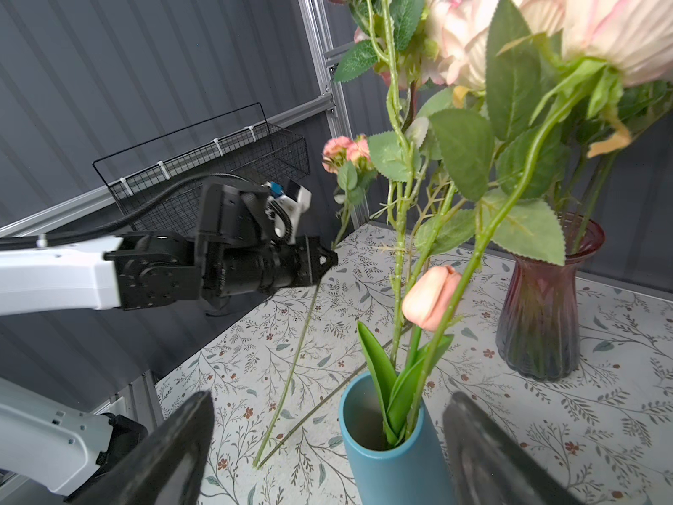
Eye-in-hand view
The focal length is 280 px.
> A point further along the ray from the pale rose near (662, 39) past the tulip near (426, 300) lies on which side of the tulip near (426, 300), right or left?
Left.
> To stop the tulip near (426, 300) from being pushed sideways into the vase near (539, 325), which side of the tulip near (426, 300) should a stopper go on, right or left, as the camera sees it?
Right.
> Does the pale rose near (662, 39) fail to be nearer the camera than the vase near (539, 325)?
No.
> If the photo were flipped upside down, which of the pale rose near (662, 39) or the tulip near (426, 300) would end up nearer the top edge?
The tulip.
